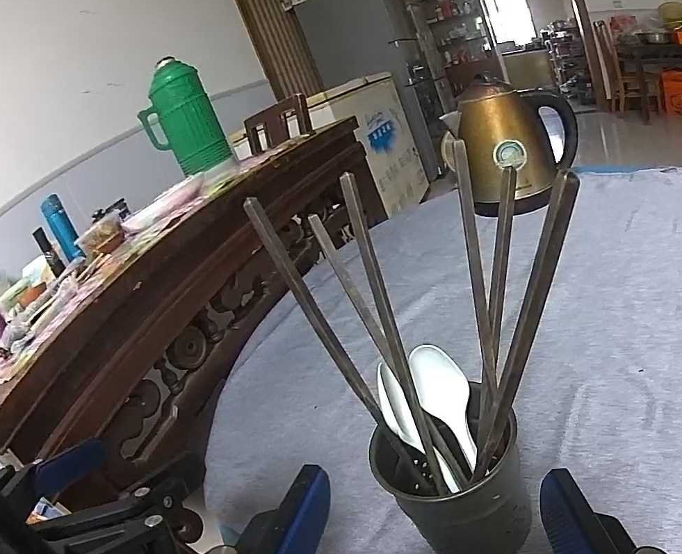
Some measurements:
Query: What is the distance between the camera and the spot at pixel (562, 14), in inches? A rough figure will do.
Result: 136 inches
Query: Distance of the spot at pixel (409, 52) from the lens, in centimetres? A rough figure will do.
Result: 274 centimetres
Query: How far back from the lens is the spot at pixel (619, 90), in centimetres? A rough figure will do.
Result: 319 centimetres
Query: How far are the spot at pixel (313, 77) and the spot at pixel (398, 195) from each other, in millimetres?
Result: 1235 millimetres
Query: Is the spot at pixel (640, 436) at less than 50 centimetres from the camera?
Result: yes
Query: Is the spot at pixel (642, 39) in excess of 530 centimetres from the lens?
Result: no
